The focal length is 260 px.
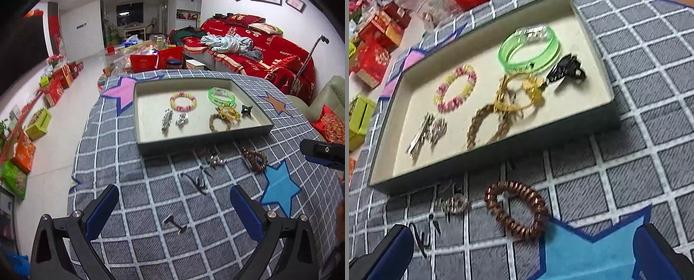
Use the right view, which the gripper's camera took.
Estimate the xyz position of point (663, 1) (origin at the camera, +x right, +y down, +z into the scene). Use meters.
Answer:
(0.178, -0.178, 0.260)

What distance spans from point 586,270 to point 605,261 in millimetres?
15

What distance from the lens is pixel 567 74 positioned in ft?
0.818

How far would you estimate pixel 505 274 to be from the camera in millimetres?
188

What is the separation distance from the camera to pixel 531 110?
25.8 centimetres

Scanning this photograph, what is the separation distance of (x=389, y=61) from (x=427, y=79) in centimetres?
221.6

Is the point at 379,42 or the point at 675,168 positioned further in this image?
the point at 379,42

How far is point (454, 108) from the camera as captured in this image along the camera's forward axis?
0.319m

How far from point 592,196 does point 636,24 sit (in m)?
0.206

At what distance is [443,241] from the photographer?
22.9 cm

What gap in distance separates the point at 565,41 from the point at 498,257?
241 mm

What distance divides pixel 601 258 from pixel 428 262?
0.165 metres

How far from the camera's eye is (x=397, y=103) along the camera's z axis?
37.0 centimetres

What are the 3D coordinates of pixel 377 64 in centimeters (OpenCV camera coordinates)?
(-130.8, -70.2, 205.7)

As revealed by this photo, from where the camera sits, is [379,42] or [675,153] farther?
[379,42]

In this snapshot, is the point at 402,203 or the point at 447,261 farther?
the point at 402,203

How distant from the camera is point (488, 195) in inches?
8.23

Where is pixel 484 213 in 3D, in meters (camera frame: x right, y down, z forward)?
(-0.033, 0.066, 0.225)

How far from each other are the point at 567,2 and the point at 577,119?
0.202 metres

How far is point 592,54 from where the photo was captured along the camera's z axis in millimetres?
258

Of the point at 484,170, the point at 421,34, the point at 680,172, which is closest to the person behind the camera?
the point at 680,172

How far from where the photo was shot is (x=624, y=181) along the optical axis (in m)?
0.184

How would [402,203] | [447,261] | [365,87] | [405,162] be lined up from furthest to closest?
[365,87] → [405,162] → [402,203] → [447,261]
